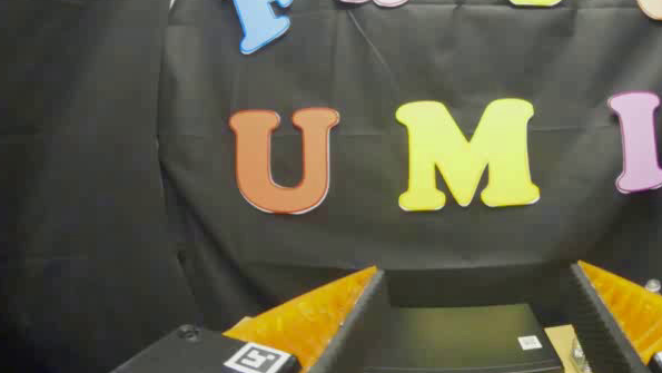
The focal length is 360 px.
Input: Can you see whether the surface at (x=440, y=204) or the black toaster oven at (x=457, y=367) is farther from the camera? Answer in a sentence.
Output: Looking at the surface at (x=440, y=204) and the black toaster oven at (x=457, y=367), the one further back is the surface at (x=440, y=204).
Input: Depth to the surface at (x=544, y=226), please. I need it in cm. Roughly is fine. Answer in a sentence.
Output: Measured from the camera, the surface at (x=544, y=226) is 77 cm away.
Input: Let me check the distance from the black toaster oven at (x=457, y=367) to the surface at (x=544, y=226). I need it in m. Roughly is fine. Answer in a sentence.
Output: The estimated distance from the surface at (x=544, y=226) to the black toaster oven at (x=457, y=367) is 0.53 m.
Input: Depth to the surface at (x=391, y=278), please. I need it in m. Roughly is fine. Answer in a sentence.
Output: The z-distance from the camera to the surface at (x=391, y=278) is 0.88 m.
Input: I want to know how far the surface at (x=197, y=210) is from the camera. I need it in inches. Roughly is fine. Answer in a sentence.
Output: Seen from the camera, the surface at (x=197, y=210) lies at a depth of 39 in.
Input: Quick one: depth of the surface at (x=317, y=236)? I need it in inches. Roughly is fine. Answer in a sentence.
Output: Looking through the camera, the surface at (x=317, y=236) is about 36 in away.
